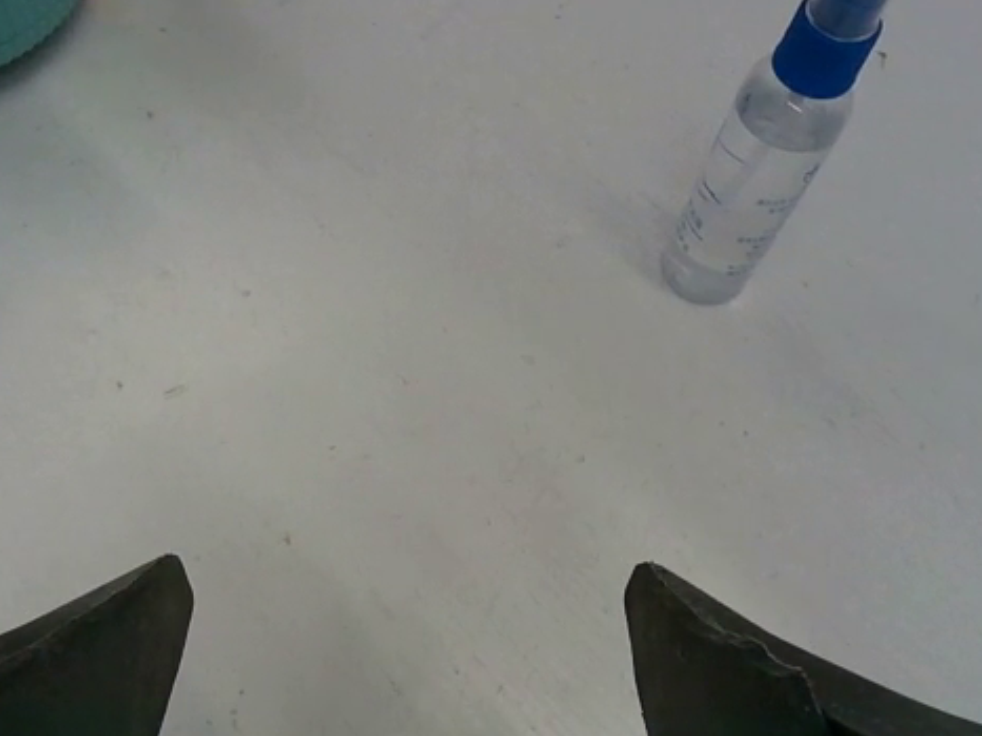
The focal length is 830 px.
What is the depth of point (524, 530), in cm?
26.6
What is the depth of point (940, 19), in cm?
36.4
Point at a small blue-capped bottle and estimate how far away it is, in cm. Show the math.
Position in the image: (791, 106)
Edges: (735, 106), (825, 156)
Apparent size = √((825 − 735)² + (156 − 106)²) = 103 px
Physical size ≈ 3.0 cm
Distance from the camera = focal length × physical size ÷ apparent size = 830 × 3.0 ÷ 103 = 24.2 cm
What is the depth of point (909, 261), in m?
0.313
